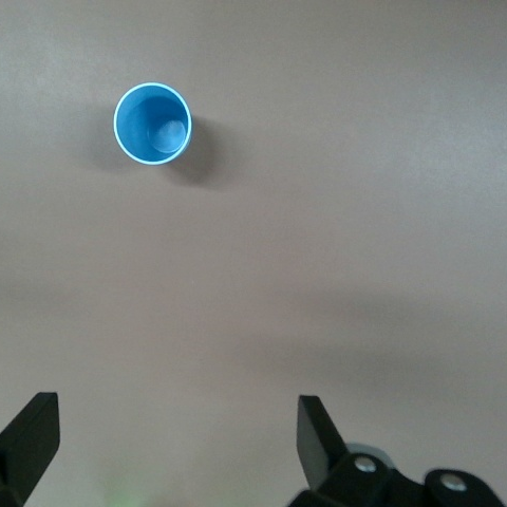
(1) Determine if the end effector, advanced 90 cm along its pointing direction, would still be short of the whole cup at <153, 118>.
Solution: no
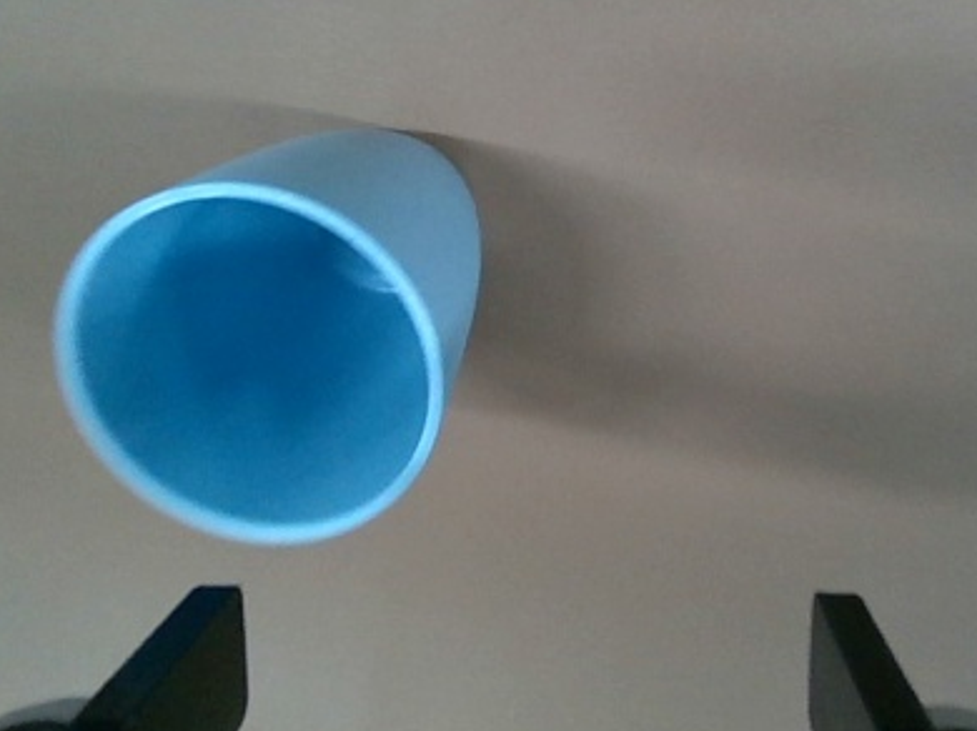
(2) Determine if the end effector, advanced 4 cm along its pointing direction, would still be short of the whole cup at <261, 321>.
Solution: yes
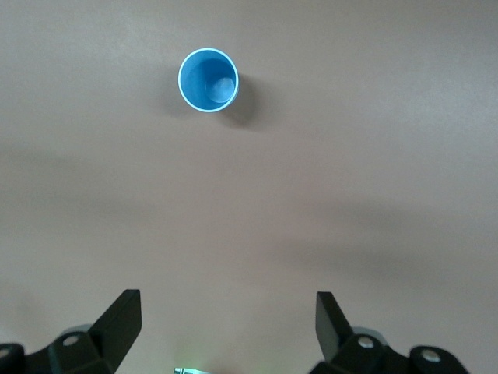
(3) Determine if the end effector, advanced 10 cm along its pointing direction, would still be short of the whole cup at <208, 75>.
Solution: yes
